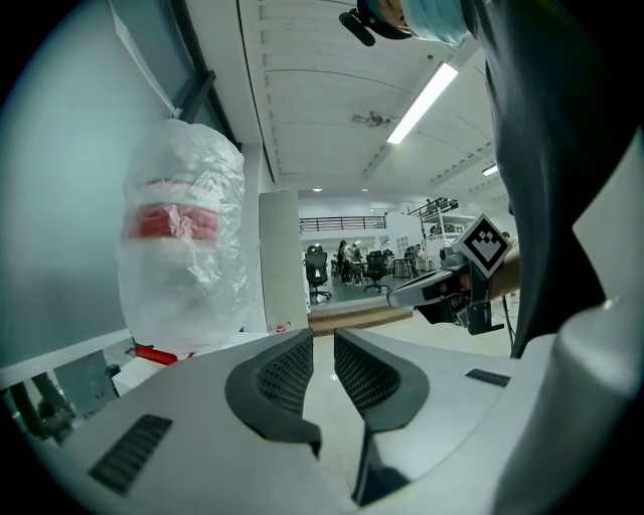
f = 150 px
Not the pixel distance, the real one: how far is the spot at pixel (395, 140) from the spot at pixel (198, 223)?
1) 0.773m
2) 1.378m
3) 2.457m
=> 3
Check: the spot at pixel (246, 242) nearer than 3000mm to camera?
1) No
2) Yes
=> 2
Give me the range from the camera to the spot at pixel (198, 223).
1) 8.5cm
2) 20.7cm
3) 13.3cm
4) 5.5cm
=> 2
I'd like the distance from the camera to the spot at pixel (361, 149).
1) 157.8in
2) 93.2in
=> 2
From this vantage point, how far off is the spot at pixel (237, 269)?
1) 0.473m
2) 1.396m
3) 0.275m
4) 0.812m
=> 3
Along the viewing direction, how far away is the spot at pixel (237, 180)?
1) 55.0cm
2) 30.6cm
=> 2
